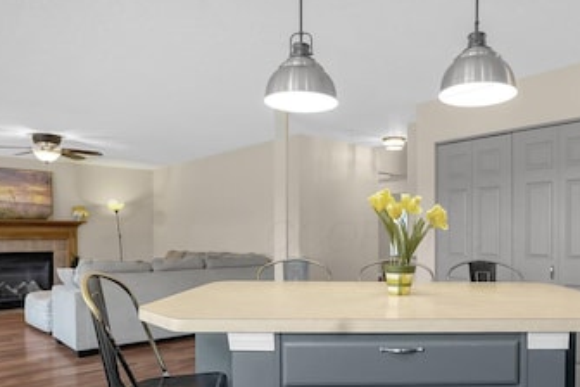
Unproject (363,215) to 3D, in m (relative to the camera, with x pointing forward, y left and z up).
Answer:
(6.71, -1.11, -0.33)

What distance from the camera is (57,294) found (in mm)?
5311

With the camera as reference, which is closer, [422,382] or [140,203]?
[422,382]

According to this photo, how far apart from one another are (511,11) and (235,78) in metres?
2.28

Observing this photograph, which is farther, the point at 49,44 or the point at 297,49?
the point at 49,44

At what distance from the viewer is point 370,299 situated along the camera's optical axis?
1.68 metres

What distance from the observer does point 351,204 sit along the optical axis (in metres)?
6.61

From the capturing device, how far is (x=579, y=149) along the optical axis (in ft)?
10.2

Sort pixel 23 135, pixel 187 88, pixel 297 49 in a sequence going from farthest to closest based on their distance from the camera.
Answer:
pixel 23 135 > pixel 187 88 > pixel 297 49

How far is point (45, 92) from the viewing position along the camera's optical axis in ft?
15.5

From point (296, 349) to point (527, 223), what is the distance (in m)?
2.75

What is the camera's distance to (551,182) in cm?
326

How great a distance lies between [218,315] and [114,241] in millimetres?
8090

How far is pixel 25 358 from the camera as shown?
4735mm

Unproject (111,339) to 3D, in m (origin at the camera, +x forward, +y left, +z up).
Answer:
(1.46, 0.51, -0.44)

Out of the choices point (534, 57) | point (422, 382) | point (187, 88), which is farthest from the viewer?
point (187, 88)

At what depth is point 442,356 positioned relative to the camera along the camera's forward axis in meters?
1.28

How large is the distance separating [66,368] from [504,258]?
3.81m

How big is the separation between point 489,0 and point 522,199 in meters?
1.60

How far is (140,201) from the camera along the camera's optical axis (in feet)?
30.6

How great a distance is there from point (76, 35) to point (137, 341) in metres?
3.03

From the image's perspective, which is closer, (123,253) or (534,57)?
(534,57)

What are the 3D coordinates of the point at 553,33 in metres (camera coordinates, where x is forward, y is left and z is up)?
(2.79, -1.67, 1.01)
